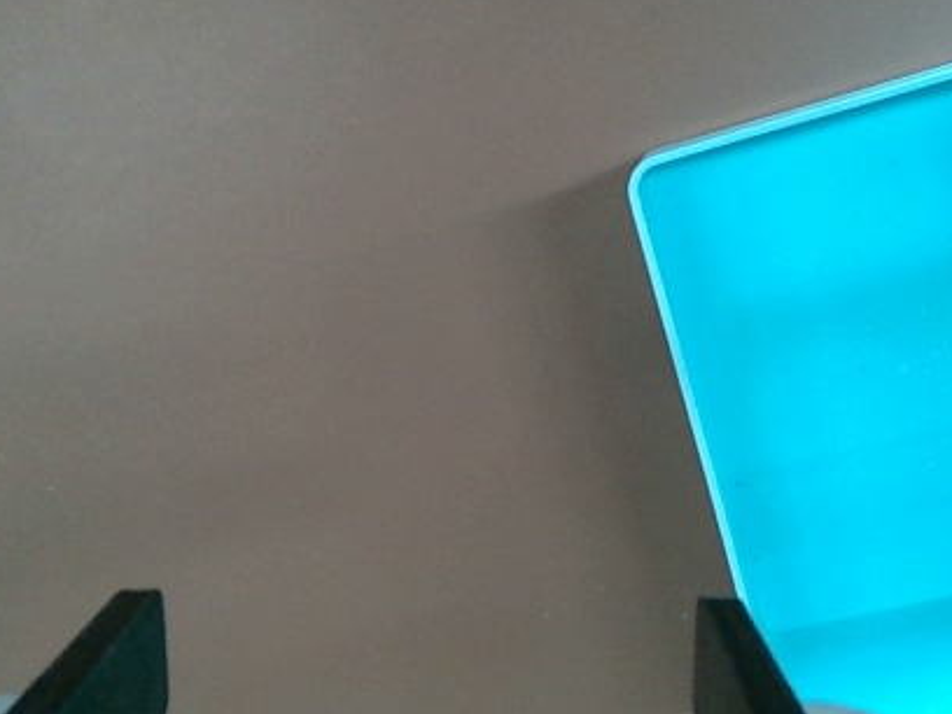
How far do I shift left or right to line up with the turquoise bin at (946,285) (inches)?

right by 10

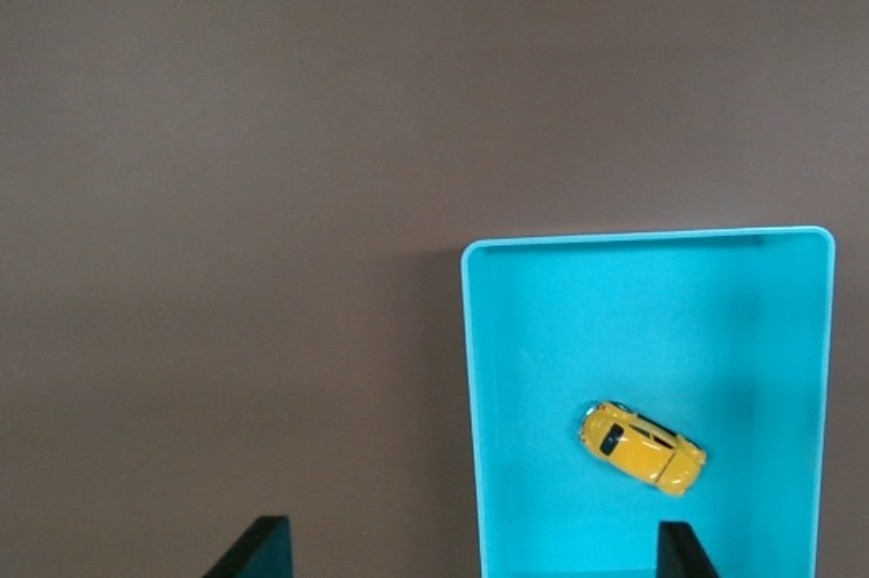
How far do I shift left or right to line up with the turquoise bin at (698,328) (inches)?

right by 6

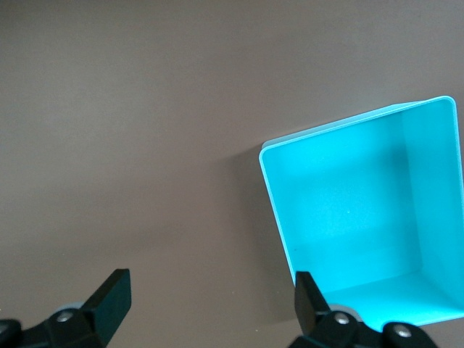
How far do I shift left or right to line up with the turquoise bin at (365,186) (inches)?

right by 9

